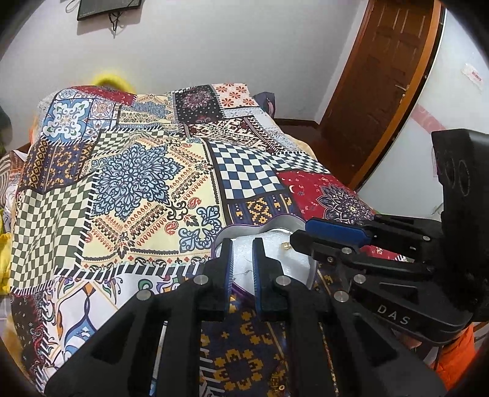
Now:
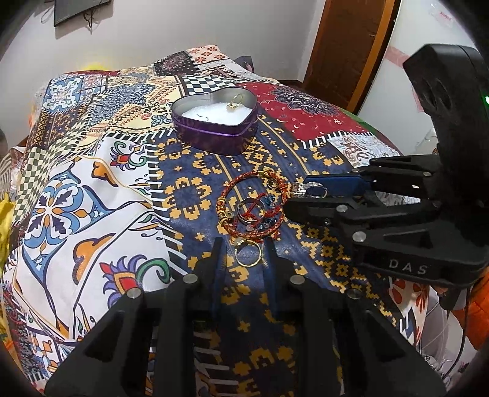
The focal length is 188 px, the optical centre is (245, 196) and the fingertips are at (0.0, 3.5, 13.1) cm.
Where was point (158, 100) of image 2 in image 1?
[185, 198]
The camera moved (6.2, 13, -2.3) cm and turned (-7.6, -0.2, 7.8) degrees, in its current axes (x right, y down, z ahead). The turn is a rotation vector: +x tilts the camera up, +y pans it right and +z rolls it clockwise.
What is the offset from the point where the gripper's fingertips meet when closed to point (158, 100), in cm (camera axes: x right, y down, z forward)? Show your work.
Same point in image 1: (185, 198)
Lens distortion: too large to triangulate
Depth ≈ 23.7 cm
Right of the camera ≈ -13.2 cm
Down from the camera ≈ -14.6 cm
From the fingertips = (right, down, depth) - fingertips = (-13.2, -14.6, 23.7) - (0.0, 3.5, 13.1) = (-13.2, -18.1, 10.6) cm
Between the fingers? no
